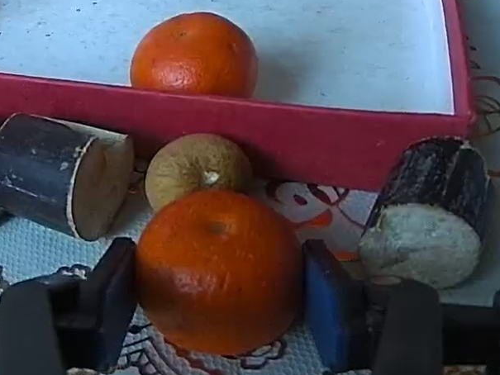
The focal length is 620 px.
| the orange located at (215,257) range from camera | 12 centimeters |
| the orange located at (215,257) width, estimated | 3 centimeters |
